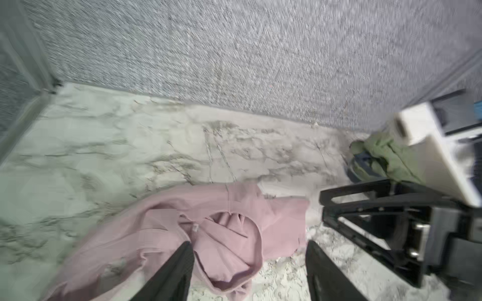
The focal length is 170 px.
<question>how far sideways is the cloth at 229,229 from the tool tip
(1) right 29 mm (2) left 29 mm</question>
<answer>2</answer>
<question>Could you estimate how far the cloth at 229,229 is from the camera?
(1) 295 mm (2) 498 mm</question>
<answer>1</answer>
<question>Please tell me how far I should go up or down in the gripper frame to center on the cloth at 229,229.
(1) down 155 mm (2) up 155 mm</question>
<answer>1</answer>
